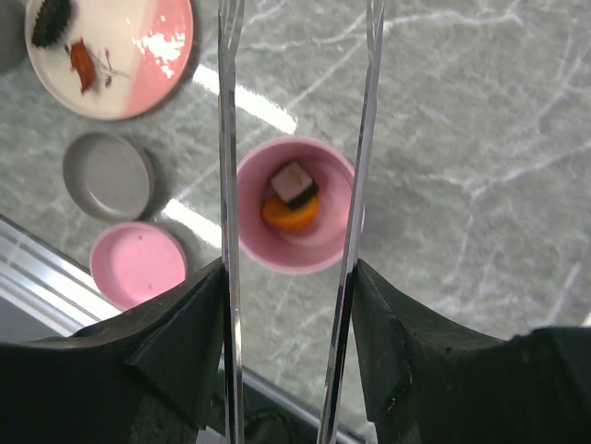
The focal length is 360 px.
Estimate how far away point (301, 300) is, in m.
0.44
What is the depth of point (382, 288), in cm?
10.7
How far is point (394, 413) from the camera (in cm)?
7.7
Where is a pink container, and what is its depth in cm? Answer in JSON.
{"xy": [286, 259], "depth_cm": 31.0}
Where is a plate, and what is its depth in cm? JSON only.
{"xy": [138, 41], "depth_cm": 43.0}
